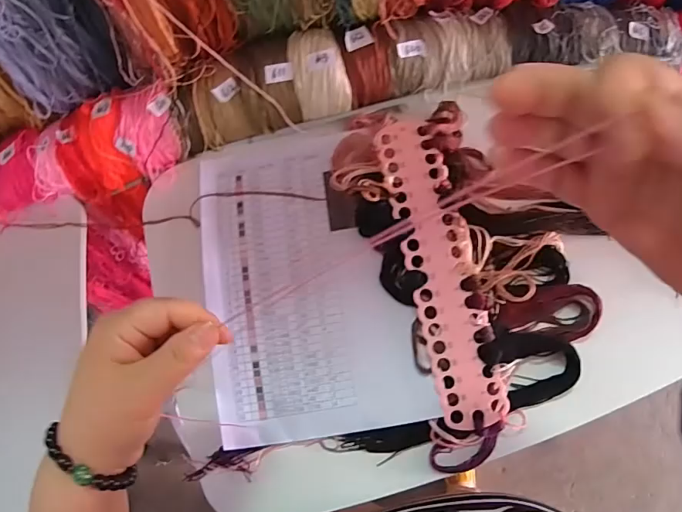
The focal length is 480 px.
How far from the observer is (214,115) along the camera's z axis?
0.465 m

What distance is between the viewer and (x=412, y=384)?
0.408 m

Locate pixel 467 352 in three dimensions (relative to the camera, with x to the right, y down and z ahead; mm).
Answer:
(110, 84, 399)

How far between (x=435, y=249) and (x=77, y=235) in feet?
1.290

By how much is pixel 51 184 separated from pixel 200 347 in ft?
1.215

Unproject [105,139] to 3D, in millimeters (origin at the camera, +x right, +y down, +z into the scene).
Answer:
(-253, -127, 453)

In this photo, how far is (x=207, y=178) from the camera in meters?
0.492

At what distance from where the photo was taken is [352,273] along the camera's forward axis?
1.465 feet

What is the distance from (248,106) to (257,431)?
0.310 metres

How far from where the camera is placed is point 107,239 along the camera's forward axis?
632 mm

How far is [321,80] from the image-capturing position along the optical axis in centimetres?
44.3

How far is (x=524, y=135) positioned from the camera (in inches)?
6.34

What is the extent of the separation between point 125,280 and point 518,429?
0.628 metres

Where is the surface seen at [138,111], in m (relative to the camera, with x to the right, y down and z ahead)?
(-0.215, -0.153, 0.452)

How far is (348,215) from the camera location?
45.9cm

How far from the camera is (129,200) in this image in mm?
547
